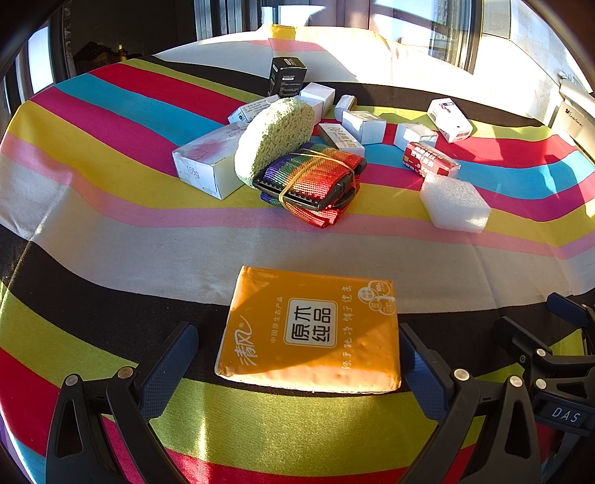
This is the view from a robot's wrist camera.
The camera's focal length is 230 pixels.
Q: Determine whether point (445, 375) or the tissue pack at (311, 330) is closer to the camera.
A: Point (445, 375)
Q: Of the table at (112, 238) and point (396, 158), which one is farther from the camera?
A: Point (396, 158)
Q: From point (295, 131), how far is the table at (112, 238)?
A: 17.0 cm
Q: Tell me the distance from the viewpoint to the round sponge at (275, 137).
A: 13.7 cm
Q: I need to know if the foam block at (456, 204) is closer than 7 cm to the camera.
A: No
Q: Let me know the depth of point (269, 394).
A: 9.4 cm
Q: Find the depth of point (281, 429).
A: 8.3 cm
